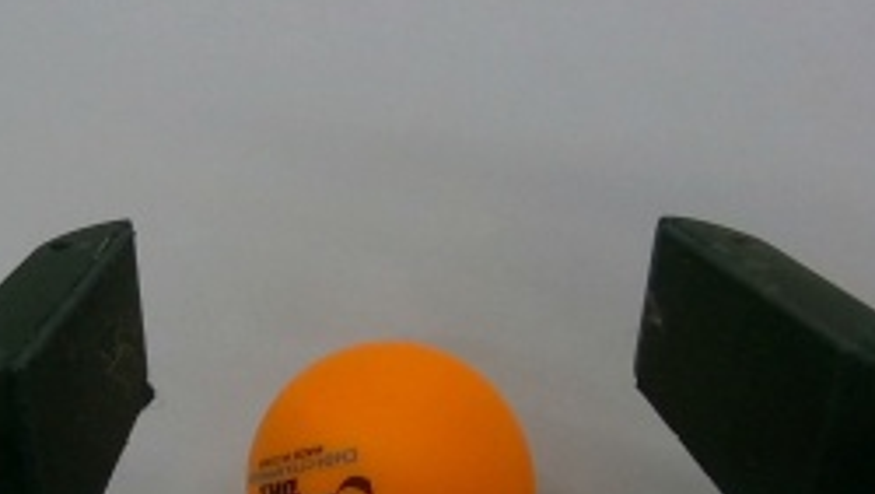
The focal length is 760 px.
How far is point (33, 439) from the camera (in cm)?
7.2
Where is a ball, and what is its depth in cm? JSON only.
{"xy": [386, 460], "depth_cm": 9.1}
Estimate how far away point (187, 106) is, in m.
0.188
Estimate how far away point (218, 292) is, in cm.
15.3
